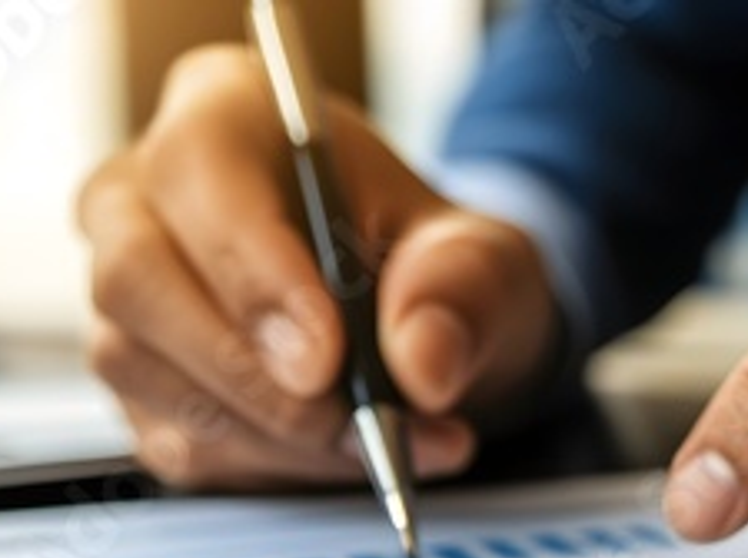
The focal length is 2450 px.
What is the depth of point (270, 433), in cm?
47.8
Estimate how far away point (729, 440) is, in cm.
39.7
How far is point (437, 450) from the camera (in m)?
0.47
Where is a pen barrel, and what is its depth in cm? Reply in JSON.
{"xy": [347, 280], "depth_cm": 45.7}
